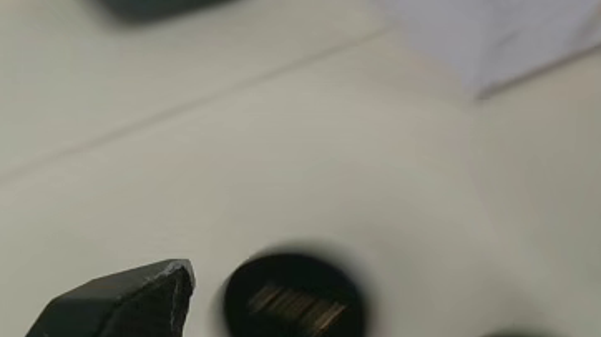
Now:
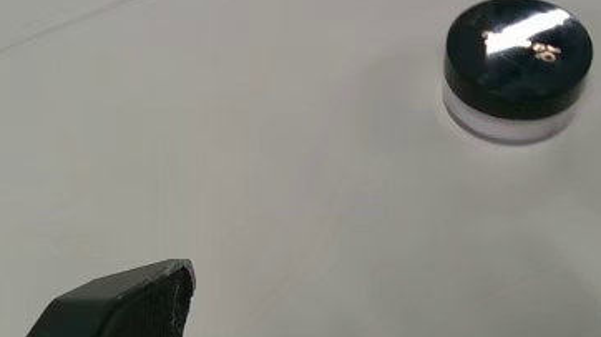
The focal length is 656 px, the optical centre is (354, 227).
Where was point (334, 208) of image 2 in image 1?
out of view
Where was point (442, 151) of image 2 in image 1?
out of view
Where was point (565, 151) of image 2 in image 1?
out of view
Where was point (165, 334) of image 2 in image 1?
on the gripper
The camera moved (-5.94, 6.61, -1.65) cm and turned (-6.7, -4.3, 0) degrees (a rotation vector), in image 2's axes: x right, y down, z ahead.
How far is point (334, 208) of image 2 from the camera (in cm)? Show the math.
In image 1: out of view, so can't triangulate
Depth ≈ 23.0 cm
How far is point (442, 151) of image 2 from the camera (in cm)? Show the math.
In image 1: out of view, so can't triangulate
Depth ≈ 24.2 cm
